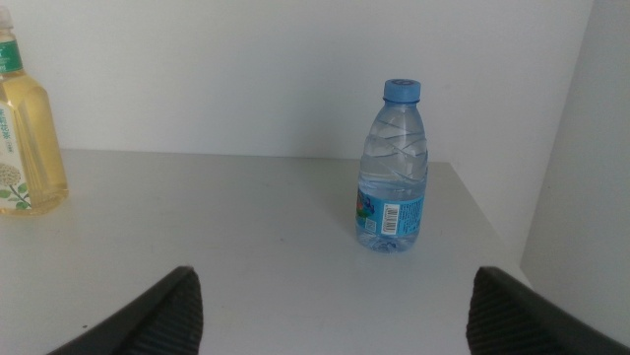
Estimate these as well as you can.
[INFO] more distant: pixel x=514, y=219 or the tea bottle at x=25, y=139: pixel x=514, y=219
[INFO] deeper of pixel x=52, y=329 and pixel x=482, y=259: pixel x=482, y=259
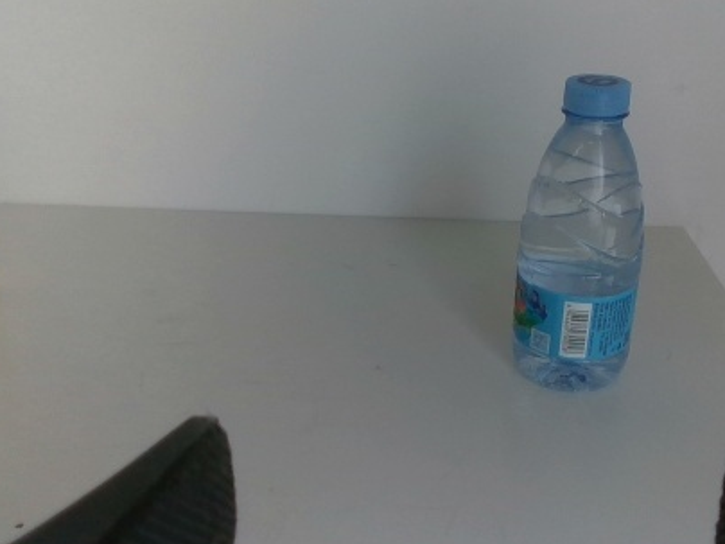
[INFO] more distant: pixel x=182, y=324 or pixel x=589, y=219: pixel x=182, y=324
[INFO] deeper of pixel x=435, y=24 and pixel x=173, y=358: pixel x=435, y=24
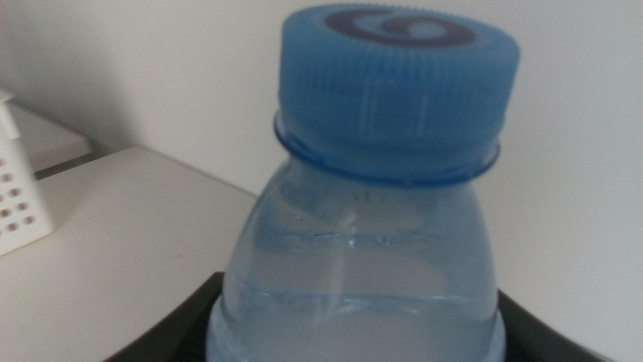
[INFO] more distant: pixel x=169, y=176 or pixel x=369, y=77: pixel x=169, y=176
[INFO] deeper of pixel x=337, y=344 and pixel x=89, y=238: pixel x=89, y=238
